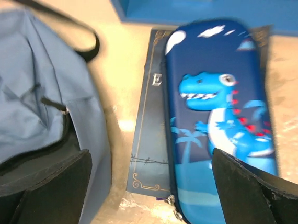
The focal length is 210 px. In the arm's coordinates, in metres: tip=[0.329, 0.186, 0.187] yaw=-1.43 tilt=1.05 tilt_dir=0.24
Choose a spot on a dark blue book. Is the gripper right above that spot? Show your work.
Dark blue book: at (151, 136)
Spot straight below the gripper: (165, 157)
Error right in the image ≈ -0.017 m
Error up in the image ≈ 0.026 m
Image right, in the arm's axes = (cos(yaw), sin(yaw)) = (cos(-1.43), sin(-1.43)) = (0.140, -0.990)
Image up, in the arm's axes = (-sin(yaw), cos(yaw)) = (0.990, 0.140)
Move = error right × image right + error up × image up = -0.017 × (0.140, -0.990) + 0.026 × (0.990, 0.140) = (0.023, 0.020) m
Goal = tip + move = (0.329, 0.186) + (0.023, 0.020) = (0.352, 0.206) m
Length of the move = √(0.023² + 0.020²) = 0.030 m
Lined up (within 0.02 m)? 0.030 ≥ 0.02, so no
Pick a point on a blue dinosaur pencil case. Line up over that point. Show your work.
Blue dinosaur pencil case: at (217, 125)
Spot straight below the gripper: (165, 157)
Error right in the image ≈ 0.054 m
Error up in the image ≈ 0.029 m
Image right, in the arm's axes = (cos(yaw), sin(yaw)) = (cos(-1.43), sin(-1.43)) = (0.140, -0.990)
Image up, in the arm's axes = (-sin(yaw), cos(yaw)) = (0.990, 0.140)
Move = error right × image right + error up × image up = 0.054 × (0.140, -0.990) + 0.029 × (0.990, 0.140) = (0.036, -0.049) m
Goal = tip + move = (0.329, 0.186) + (0.036, -0.049) = (0.365, 0.137) m
Length of the move = √(0.036² + (-0.049)²) = 0.061 m
Already lined up (within 0.02 m)? 0.061 ≥ 0.02, so no
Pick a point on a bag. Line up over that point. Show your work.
Bag: at (29, 94)
Spot straight below the gripper: (165, 157)
Error right in the image ≈ -0.209 m
Error up in the image ≈ 0.095 m
Image right, in the arm's axes = (cos(yaw), sin(yaw)) = (cos(-1.43), sin(-1.43)) = (0.140, -0.990)
Image up, in the arm's axes = (-sin(yaw), cos(yaw)) = (0.990, 0.140)
Move = error right × image right + error up × image up = -0.209 × (0.140, -0.990) + 0.095 × (0.990, 0.140) = (0.065, 0.220) m
Goal = tip + move = (0.329, 0.186) + (0.065, 0.220) = (0.394, 0.406) m
Length of the move = √(0.065² + 0.220²) = 0.229 m
Already lined up (within 0.02 m)? 0.229 ≥ 0.02, so no
